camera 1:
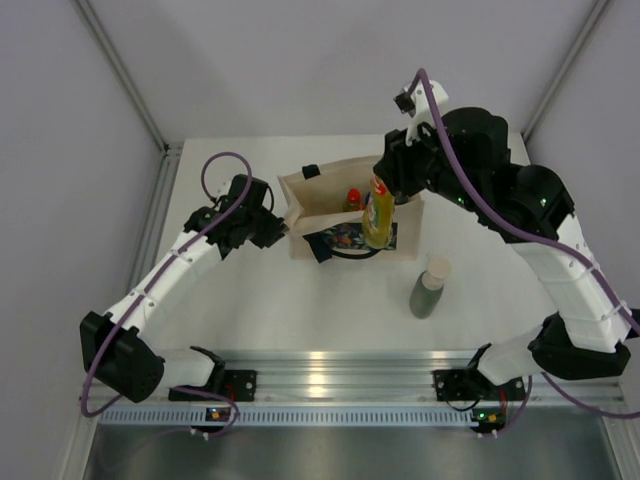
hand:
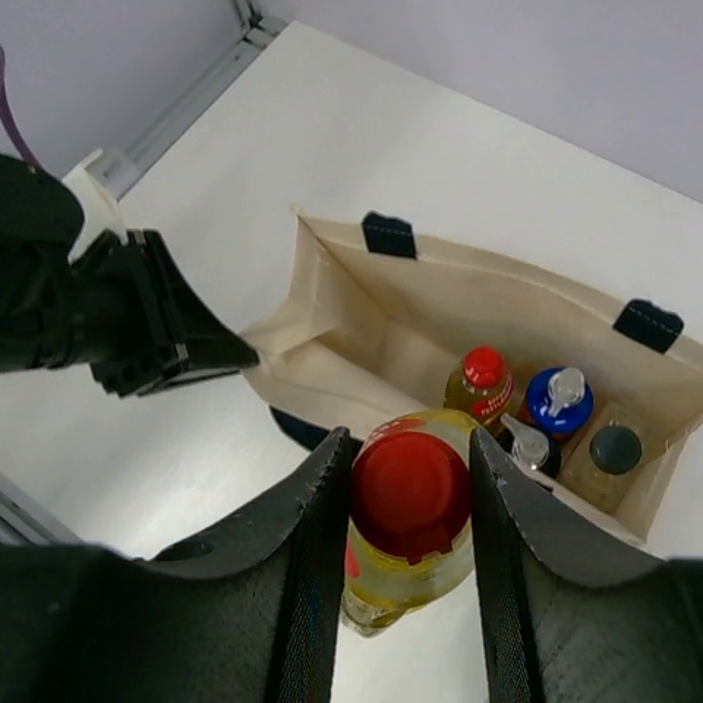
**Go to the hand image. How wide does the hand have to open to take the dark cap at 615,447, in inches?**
Approximately 1.4 in.

